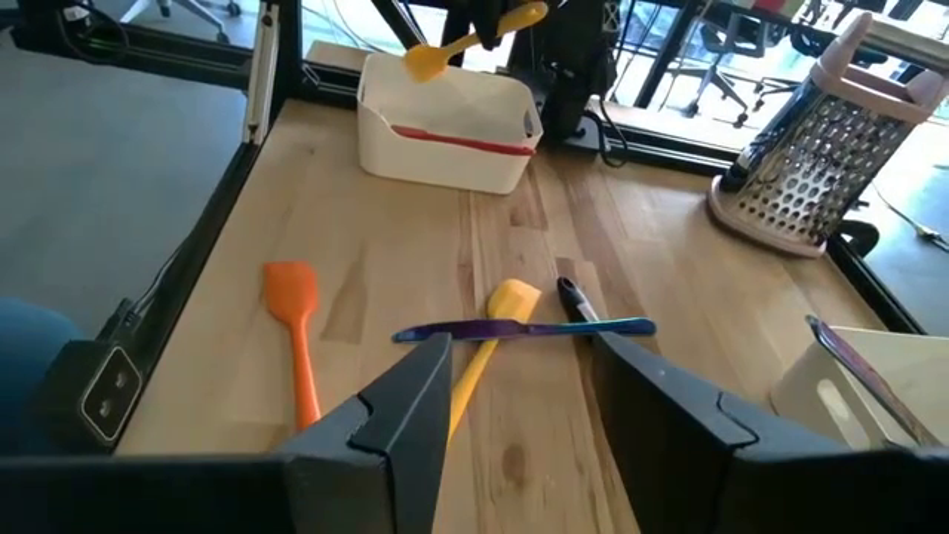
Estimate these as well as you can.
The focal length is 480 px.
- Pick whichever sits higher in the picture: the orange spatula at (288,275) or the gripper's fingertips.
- the orange spatula at (288,275)
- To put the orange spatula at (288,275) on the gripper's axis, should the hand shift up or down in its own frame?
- down
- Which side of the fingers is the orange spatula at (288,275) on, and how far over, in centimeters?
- left: 17.2 centimeters
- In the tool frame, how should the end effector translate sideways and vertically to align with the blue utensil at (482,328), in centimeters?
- left: 1.2 centimeters, down: 13.2 centimeters
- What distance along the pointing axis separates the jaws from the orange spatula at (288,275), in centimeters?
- 27.0 centimeters
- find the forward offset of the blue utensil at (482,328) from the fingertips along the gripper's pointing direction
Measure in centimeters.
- 25.9 centimeters
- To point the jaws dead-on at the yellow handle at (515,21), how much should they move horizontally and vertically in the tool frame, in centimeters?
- right: 1.8 centimeters, up: 11.4 centimeters
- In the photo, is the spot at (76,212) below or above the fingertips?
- above
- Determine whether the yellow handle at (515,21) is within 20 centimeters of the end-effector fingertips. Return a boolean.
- false
